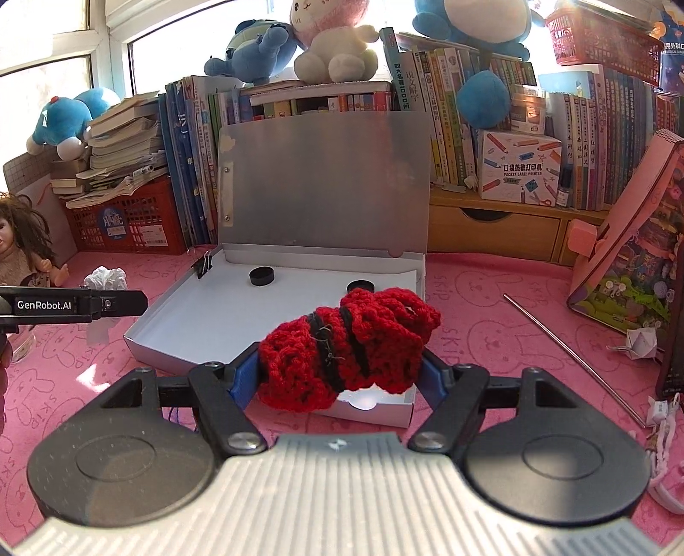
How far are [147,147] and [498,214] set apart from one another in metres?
0.553

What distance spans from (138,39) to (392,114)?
76.6 cm

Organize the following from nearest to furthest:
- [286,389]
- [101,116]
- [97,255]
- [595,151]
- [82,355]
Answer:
1. [286,389]
2. [82,355]
3. [595,151]
4. [101,116]
5. [97,255]

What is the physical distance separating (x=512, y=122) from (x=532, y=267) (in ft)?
0.684

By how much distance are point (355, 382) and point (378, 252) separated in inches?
12.10

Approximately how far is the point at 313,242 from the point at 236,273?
0.122m

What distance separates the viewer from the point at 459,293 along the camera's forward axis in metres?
0.379

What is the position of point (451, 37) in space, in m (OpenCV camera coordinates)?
(0.165, -0.347, 0.354)

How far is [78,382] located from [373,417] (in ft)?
1.107

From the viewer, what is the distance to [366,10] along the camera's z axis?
379 millimetres

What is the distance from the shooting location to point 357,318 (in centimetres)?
11.6

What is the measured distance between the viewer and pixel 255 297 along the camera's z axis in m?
0.395

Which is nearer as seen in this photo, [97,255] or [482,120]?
[482,120]

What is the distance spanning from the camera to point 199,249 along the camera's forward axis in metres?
0.527

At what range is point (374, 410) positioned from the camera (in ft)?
0.725

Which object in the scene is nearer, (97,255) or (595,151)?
(595,151)

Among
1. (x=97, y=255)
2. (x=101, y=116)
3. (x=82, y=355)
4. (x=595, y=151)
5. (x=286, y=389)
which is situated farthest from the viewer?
(x=97, y=255)

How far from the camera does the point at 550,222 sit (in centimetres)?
38.1

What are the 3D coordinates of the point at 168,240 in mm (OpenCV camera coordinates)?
(-311, -59, 518)

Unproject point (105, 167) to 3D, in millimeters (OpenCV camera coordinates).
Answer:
(-445, -201, 459)

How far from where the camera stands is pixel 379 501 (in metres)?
0.041

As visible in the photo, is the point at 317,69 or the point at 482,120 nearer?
the point at 482,120

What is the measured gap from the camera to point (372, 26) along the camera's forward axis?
1.188 feet
